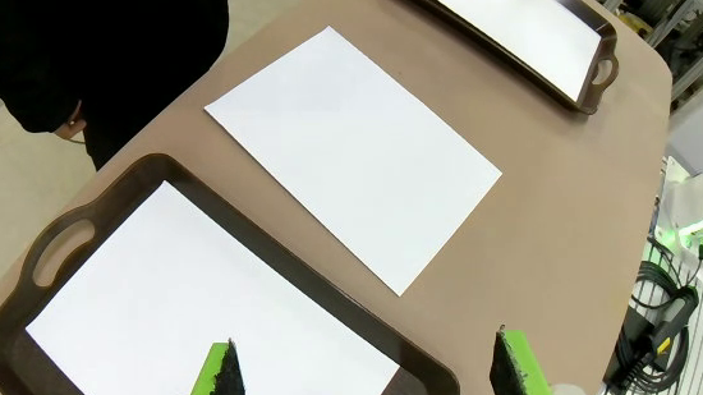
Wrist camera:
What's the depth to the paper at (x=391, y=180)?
50.7 cm
